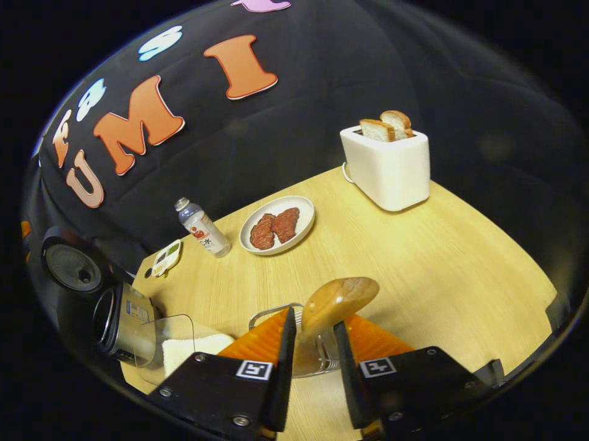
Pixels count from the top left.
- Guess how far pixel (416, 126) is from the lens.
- Approximately 56.2 centimetres
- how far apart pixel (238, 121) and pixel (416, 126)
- Approximately 63.8 centimetres
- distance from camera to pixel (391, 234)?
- Approximately 31.9 centimetres
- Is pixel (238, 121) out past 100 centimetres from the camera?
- No
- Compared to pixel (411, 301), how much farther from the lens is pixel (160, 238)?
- Approximately 49.9 centimetres
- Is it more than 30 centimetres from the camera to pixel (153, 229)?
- Yes
